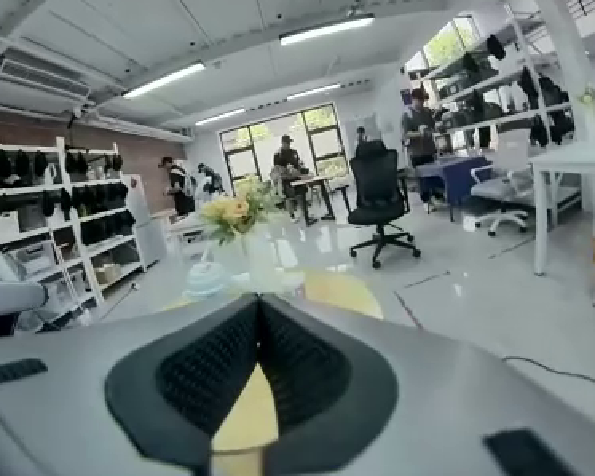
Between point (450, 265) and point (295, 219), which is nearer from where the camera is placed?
point (450, 265)

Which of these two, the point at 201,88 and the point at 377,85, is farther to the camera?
the point at 377,85

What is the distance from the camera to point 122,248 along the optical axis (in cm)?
305.5

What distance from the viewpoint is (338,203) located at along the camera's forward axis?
5004 millimetres

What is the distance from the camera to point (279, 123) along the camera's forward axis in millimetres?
4599

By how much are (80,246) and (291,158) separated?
3504mm

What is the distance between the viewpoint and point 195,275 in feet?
1.574

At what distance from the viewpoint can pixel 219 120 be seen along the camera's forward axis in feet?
14.655

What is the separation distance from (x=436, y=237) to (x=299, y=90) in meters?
3.868

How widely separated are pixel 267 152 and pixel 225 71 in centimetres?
188.2

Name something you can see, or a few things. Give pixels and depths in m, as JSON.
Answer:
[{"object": "jar", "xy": [208, 278], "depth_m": 0.478}]

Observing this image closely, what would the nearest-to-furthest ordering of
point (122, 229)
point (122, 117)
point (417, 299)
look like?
point (417, 299) → point (122, 229) → point (122, 117)

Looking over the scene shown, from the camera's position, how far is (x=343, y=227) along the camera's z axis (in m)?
3.478

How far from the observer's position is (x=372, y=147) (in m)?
2.392

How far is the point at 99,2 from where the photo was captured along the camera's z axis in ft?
3.221

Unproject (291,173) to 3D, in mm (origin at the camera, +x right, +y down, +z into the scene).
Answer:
(-98, -1136, 4165)

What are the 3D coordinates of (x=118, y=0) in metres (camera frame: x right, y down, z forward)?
(-1.525, -1.985, 1.067)

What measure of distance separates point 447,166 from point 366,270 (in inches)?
57.26
